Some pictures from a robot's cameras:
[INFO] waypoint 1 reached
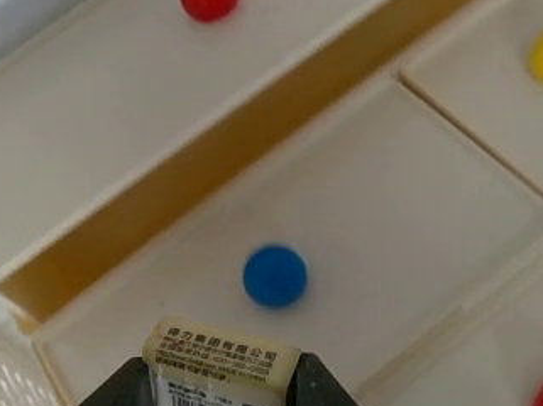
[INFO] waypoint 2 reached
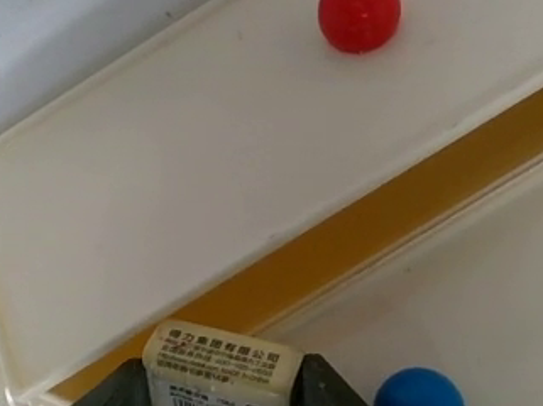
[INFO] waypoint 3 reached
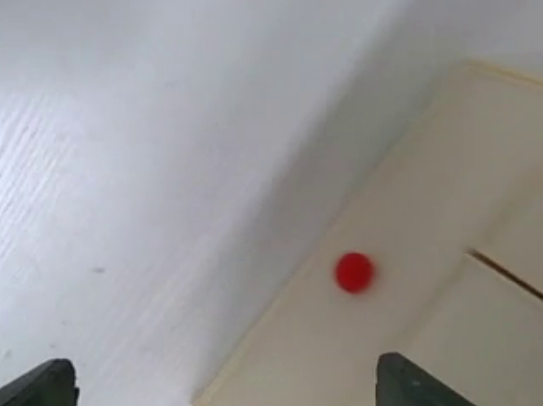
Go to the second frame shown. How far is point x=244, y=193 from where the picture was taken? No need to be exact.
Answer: Around 148mm
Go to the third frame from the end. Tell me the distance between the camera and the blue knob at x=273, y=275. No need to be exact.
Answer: Around 195mm
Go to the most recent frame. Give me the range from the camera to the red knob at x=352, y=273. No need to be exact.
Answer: Around 310mm
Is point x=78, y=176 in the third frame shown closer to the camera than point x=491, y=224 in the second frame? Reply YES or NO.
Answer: NO
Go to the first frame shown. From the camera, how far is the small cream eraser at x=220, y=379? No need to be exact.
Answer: Around 128mm
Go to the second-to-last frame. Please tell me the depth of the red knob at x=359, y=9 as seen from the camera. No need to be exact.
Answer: Around 157mm
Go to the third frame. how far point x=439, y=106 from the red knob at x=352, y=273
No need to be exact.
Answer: Around 92mm
